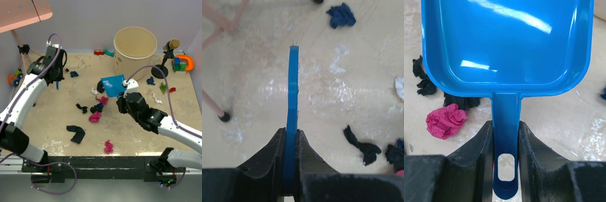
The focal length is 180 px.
From the camera, how far is the point at (261,27) (centimeters)? 37.5cm
Is the point at (399,29) or is the point at (213,125) the farther one from the camera? The point at (213,125)
Range to the point at (321,31) (centimeters)? 36.2cm
distance camera the point at (330,108)
Answer in centimeters. 36.9cm
Quick check: how far is the point at (399,29) from the point at (330,108) (centimeters)? 20.1cm
Depth reading at the point at (264,124) (centimeters)? 38.6cm
Give me the range from the camera to the point at (373,86). Answer in centimeters. 35.7cm
